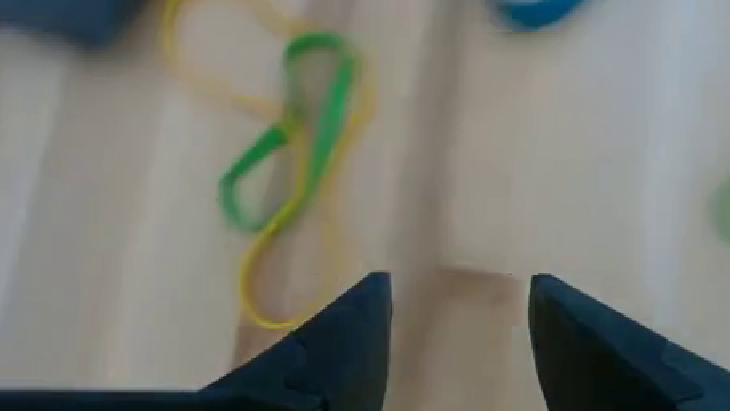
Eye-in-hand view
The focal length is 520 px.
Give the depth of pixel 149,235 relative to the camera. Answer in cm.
roughly 19.0 cm

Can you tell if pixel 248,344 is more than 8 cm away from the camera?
yes

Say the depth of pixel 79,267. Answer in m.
roughly 0.194 m

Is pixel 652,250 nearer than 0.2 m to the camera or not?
yes

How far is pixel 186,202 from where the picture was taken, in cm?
roughly 19.0 cm

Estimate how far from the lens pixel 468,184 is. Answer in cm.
roughly 17.0 cm

